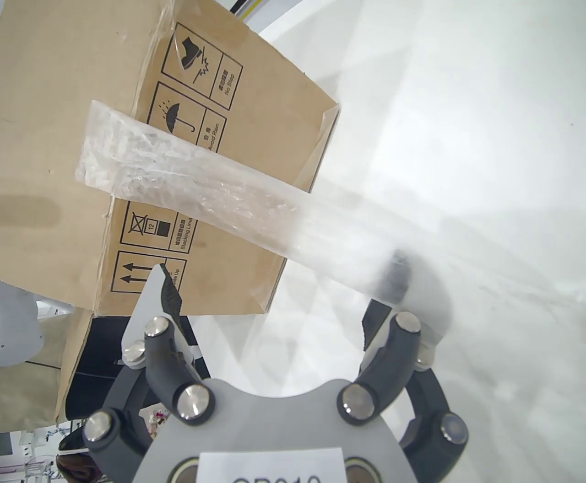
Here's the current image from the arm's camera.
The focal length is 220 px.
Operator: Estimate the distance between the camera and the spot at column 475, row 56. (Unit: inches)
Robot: 5.0 inches
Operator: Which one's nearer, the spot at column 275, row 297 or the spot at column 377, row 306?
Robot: The spot at column 377, row 306
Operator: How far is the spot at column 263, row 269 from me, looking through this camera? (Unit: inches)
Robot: 9.0 inches
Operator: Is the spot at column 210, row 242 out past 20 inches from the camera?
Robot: No
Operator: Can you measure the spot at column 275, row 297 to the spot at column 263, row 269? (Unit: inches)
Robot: 1.7 inches
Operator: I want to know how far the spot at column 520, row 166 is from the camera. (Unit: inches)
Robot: 4.2 inches
